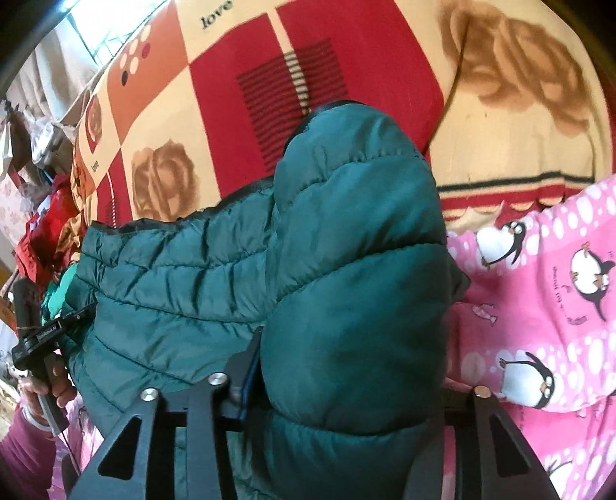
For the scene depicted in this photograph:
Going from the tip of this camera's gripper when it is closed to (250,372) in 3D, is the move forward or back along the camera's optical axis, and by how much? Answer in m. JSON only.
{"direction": "back", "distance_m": 0.048}

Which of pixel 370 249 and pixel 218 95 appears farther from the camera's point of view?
pixel 218 95

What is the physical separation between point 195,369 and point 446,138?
0.26 m

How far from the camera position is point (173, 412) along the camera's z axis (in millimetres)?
61

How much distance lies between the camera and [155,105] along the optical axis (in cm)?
23.6

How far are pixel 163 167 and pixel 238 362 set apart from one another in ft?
1.10

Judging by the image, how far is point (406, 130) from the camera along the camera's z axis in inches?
6.57

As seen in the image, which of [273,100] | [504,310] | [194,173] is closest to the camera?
[504,310]

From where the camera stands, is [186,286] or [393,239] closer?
[393,239]

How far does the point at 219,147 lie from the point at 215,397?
0.26m

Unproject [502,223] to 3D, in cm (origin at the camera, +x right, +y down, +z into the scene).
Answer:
(16.1, -4.1, 14.8)

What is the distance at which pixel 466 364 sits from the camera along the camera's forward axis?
126 mm

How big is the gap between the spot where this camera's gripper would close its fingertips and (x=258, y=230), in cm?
7.6

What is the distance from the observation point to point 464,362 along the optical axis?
0.13 metres

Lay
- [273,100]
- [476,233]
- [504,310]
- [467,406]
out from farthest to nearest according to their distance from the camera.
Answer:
[273,100] > [476,233] > [504,310] > [467,406]

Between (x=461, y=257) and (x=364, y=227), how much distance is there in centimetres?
13.9

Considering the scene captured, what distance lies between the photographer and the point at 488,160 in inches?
5.77

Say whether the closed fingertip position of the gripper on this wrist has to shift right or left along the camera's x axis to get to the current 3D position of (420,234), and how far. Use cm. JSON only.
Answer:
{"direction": "right", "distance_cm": 3.5}

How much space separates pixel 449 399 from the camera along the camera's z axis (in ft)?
0.22

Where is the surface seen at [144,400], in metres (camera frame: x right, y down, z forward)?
(-0.058, 0.045, 0.059)

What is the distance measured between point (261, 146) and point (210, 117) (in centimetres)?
8.8

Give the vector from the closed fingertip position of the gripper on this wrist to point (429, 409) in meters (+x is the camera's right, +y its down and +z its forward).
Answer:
(0.035, 0.005, -0.073)

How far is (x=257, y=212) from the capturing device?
15.4 cm

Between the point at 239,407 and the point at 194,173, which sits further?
the point at 194,173

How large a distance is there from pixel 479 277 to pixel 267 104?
0.26m

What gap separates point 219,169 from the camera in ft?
0.82

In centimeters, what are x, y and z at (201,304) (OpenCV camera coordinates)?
(-7.5, 2.3, 15.1)
